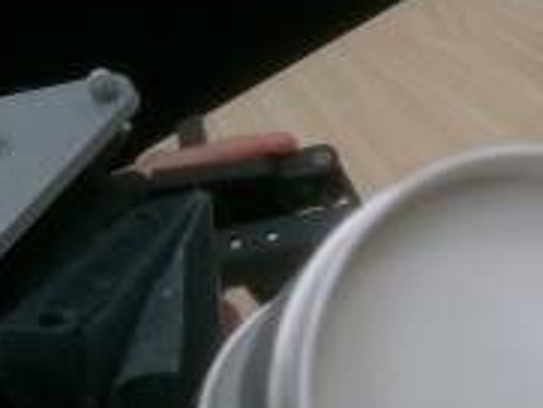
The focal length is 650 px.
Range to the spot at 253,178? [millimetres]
190 millimetres

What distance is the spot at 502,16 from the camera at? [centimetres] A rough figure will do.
42 centimetres

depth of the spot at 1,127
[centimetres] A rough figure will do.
14 centimetres

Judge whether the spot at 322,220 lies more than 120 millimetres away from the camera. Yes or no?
yes

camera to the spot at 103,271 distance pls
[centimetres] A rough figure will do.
8 centimetres

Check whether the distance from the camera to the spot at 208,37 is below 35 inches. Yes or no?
yes

